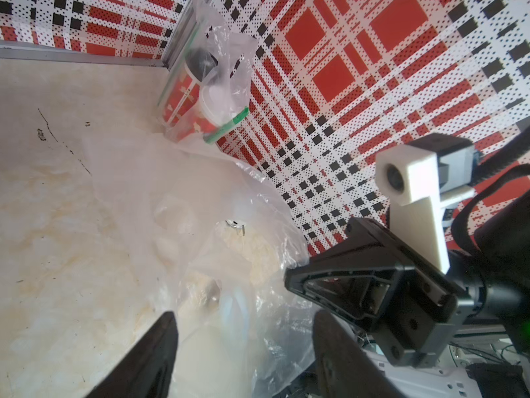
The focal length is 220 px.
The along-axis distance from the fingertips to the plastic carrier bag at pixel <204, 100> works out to 39.1 cm.
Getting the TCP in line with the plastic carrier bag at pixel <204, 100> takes 7.4 cm left and 4.9 cm up.
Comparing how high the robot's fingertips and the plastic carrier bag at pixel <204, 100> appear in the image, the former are lower.
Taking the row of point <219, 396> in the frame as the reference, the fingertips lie above it.
